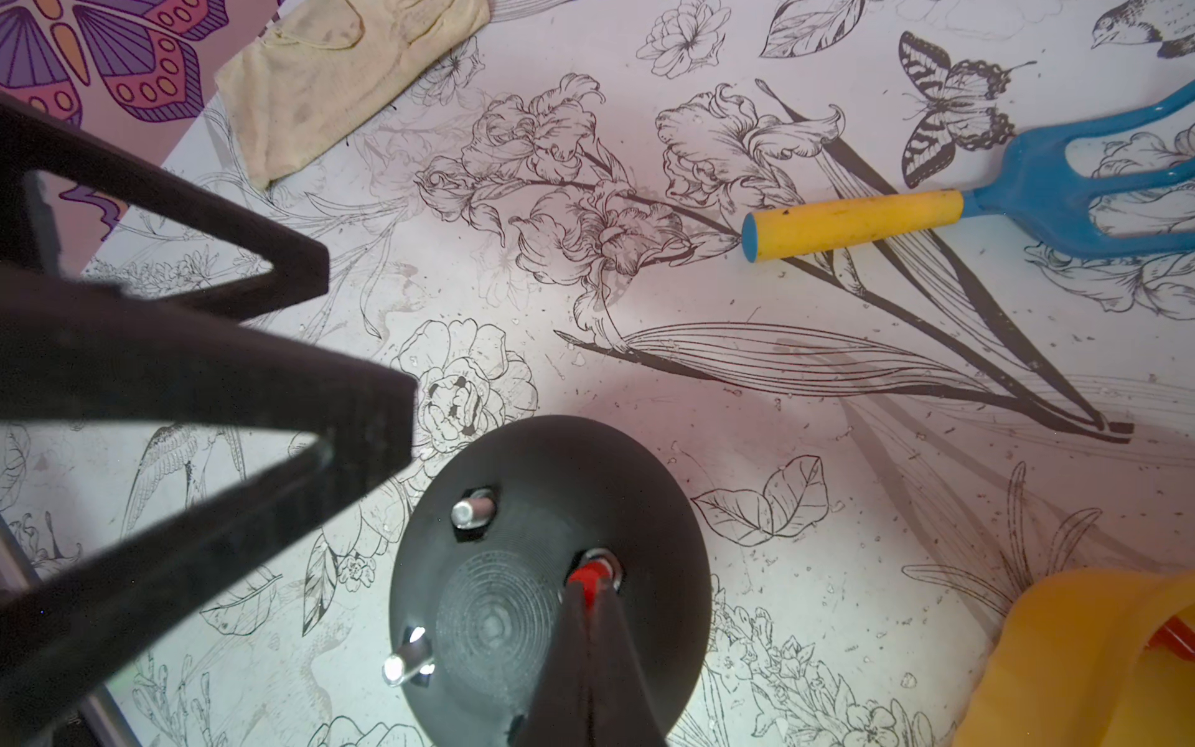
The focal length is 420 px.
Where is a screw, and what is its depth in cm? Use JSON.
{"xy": [475, 509], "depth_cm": 11.9}
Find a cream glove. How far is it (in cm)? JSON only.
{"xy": [338, 58], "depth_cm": 33.8}
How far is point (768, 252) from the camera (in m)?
0.221
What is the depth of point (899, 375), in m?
0.212
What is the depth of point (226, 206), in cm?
11.2
